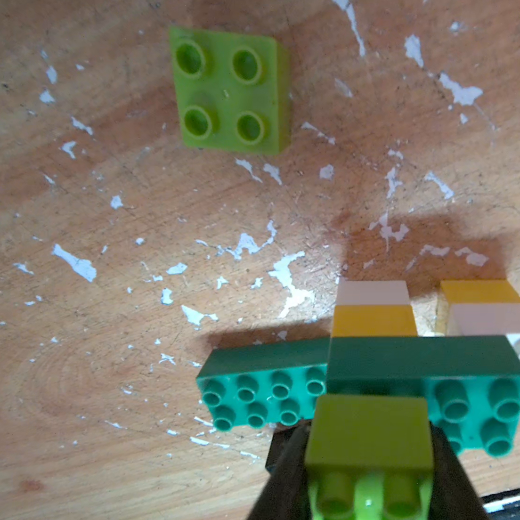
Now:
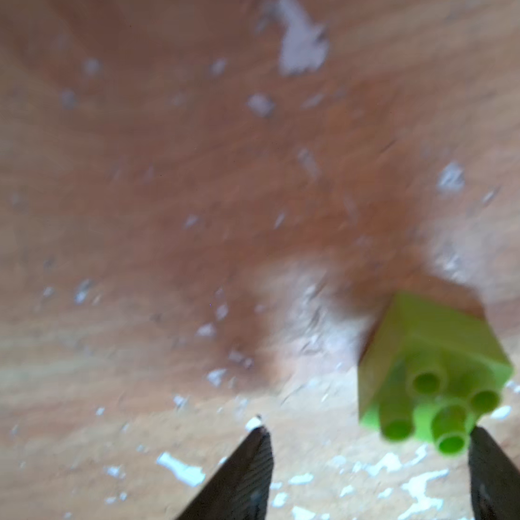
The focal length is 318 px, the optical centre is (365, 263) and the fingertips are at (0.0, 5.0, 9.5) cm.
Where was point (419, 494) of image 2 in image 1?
[288, 284]
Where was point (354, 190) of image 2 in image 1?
out of view
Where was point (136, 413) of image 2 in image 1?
[20, 197]
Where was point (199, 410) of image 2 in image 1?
[68, 189]
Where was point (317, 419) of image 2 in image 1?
[166, 194]
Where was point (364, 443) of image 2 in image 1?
[217, 220]
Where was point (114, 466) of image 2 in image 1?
[21, 262]
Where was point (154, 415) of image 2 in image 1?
[35, 198]
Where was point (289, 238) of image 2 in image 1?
out of view
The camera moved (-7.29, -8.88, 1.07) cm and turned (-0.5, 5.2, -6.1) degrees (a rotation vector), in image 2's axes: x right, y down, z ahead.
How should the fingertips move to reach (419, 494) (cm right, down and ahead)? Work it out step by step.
Same point in image 1: (288, 284)
Lens distortion: small
With the camera's turn undone = (288, 284) rotated by (0.5, -5.2, 6.1) degrees = (255, 272)
Disparity in y = 272 - 494 = -222 px
Pixels from centre = 272 - 263 = 9 px
Depth = (focal length * move down - pixels from centre * move ahead) / disparity = (318 * (-8.88) - 9 * 1.07) / (-222) = (-2823.84 - 9.63) / (-222) = -2833.47 / (-222) = 12.8 cm
Right of the camera ~ 2.2 cm
Down from the camera ~ 8.7 cm
Offset = (right, down, depth) - fingertips = (2.2, 8.7, 12.8) - (0.0, 5.0, 9.5) = (2.2, 3.7, 3.3) cm
Between the fingers? no
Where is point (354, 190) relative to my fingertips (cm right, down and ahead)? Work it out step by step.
Same point in image 1: out of view, so can't triangulate
Depth ~ 7.9 cm
Right of the camera = (x - centre x) * depth / focal length = (354 - 365) * 7.9 / 318 = -0.3 cm
Down from the camera = (y - centre y) * depth / focal length = (190 - 263) * 7.9 / 318 = -1.8 cm
Offset = (right, down, depth) - fingertips = (-0.3, -1.8, 7.9) - (0.0, 5.0, 9.5) = (-0.3, -6.8, -1.6) cm
Between the fingers? no
